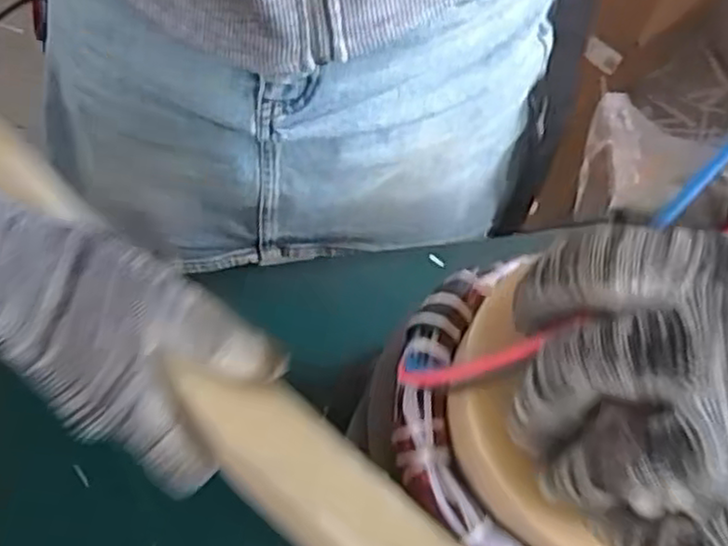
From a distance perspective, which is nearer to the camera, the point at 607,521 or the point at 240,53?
the point at 607,521

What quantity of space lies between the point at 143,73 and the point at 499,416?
0.319 m

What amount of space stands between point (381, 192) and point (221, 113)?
0.153 meters

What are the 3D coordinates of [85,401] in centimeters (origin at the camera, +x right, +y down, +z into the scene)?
(-10.4, 4.8, 24.4)

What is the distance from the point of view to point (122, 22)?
15.59 inches

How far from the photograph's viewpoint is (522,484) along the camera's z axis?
0.228 meters

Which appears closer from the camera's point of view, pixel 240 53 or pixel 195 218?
pixel 240 53

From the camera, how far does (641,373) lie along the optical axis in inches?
7.23

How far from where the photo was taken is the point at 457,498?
254 mm

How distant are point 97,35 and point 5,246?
0.237 metres

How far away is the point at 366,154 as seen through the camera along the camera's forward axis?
49.9cm

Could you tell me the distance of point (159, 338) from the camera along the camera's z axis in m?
0.245

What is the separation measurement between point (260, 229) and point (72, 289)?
33.6 cm

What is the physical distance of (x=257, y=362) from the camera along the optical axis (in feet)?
0.826

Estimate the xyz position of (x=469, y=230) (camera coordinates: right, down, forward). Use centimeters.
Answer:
(8.6, -3.6, 62.8)

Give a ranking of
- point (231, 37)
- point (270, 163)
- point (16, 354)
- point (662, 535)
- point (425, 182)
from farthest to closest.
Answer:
1. point (425, 182)
2. point (270, 163)
3. point (231, 37)
4. point (16, 354)
5. point (662, 535)

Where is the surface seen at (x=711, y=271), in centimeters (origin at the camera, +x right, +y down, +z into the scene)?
(8.4, 0.0, 19.3)

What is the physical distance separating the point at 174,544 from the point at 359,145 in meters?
0.286

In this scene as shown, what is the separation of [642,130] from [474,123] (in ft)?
1.784

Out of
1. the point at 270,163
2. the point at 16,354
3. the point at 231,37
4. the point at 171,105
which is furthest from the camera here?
the point at 270,163

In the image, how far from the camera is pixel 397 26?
15.38 inches

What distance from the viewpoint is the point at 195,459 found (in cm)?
26.4

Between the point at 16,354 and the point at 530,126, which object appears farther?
the point at 530,126
